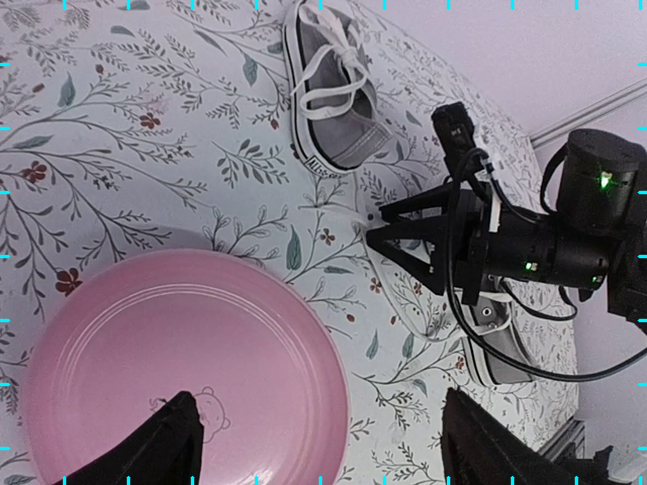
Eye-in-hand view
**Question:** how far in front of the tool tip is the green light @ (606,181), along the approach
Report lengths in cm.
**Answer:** 10.5 cm

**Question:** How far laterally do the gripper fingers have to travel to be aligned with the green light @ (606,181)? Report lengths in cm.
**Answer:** Right: 18.3 cm

